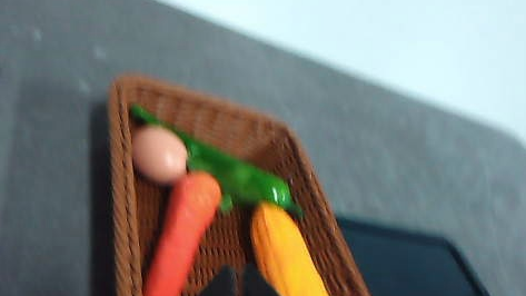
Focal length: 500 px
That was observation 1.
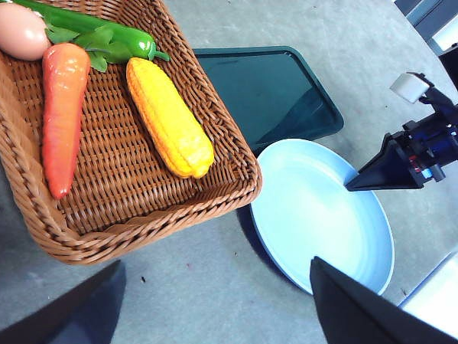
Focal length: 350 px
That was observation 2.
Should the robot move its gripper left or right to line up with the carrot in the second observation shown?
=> left
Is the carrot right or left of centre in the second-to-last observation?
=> left
